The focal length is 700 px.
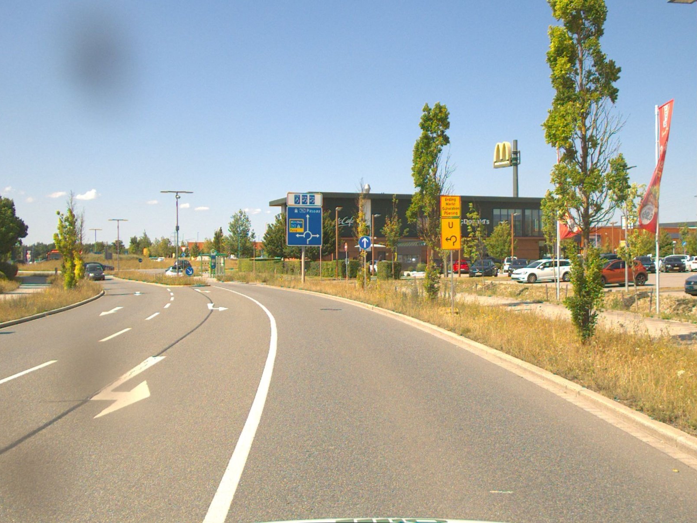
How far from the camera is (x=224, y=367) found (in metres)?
10.4

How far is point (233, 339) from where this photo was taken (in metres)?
14.3

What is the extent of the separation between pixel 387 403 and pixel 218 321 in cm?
1200

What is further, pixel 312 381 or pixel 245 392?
pixel 312 381

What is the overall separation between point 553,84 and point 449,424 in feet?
24.4

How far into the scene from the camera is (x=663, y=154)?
73.2 feet

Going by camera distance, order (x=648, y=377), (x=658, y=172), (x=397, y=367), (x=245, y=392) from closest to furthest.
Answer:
(x=648, y=377) → (x=245, y=392) → (x=397, y=367) → (x=658, y=172)

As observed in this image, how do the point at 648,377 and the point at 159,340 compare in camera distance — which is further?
the point at 159,340

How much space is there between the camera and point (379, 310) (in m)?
23.5

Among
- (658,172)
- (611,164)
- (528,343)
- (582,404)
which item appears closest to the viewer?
(582,404)

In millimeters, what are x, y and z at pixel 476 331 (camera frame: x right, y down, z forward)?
(2656, 1381, 14530)

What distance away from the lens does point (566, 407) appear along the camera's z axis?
767 cm

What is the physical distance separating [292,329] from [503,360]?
6.42m

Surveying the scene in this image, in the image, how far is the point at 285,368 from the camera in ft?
33.8

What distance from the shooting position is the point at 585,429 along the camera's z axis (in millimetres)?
6711

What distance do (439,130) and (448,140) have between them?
0.44 metres

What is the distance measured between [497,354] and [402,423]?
17.6ft

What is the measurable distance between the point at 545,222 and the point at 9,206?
55.2 m

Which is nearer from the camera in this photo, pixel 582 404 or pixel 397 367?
pixel 582 404

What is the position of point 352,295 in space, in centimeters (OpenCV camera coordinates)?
(16, 143, 3108)

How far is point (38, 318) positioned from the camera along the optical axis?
73.8ft

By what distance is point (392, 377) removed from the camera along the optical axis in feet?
31.6

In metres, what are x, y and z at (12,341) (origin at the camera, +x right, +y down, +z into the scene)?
(-7.38, 1.66, 15.50)
